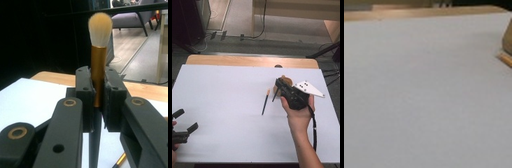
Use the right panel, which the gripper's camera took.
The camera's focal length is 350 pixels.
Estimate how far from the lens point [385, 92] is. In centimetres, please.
32.5
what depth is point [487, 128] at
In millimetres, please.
303
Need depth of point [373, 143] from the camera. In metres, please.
0.255
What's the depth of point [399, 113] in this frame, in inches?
11.7
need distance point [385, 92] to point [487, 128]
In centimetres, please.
9.8
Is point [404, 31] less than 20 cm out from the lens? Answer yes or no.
No.
